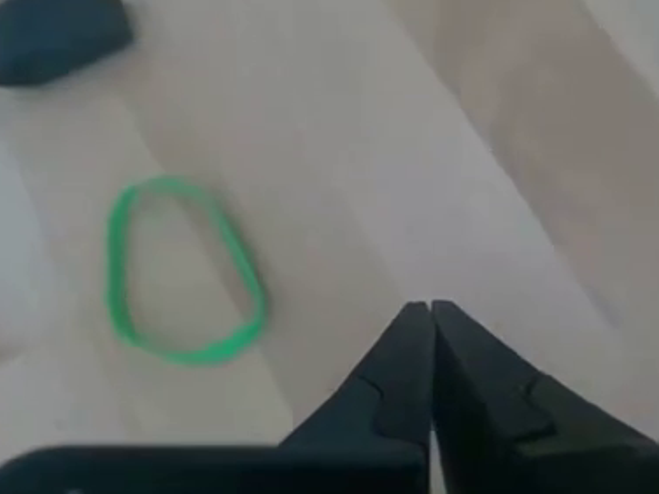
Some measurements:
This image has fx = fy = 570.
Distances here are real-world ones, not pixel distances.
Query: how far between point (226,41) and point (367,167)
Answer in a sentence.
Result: They're about 2.7 in apart.
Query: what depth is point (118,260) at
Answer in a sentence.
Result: Its depth is about 7.7 in.
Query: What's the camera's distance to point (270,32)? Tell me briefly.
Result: About 7.5 in.
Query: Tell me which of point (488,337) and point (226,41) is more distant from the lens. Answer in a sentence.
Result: Point (226,41) is deeper.
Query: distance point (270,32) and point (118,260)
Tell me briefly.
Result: About 3.6 in apart.
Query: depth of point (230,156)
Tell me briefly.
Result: About 7.5 in.
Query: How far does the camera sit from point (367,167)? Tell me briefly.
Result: About 6.9 in from the camera.
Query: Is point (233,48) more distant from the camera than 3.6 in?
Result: Yes
